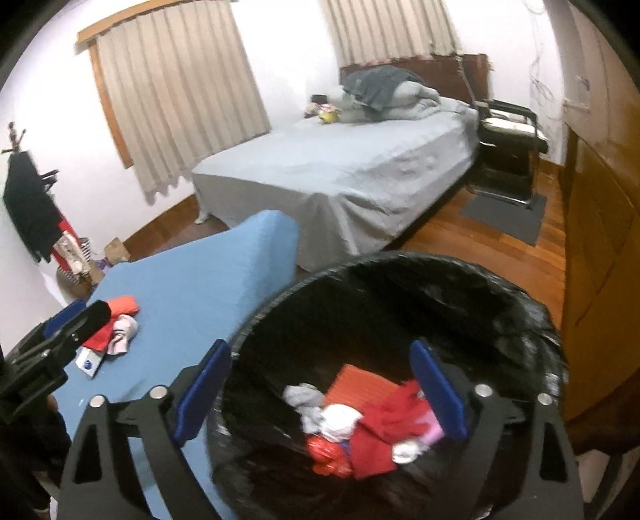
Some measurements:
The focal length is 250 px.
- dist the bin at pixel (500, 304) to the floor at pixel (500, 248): 1.02m
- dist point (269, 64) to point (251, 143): 1.53m
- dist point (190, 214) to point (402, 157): 2.23m
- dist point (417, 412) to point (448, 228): 1.12m
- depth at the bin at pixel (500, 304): 0.21m
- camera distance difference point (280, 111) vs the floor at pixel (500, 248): 1.62m
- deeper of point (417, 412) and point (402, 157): point (402, 157)
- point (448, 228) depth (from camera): 1.14m
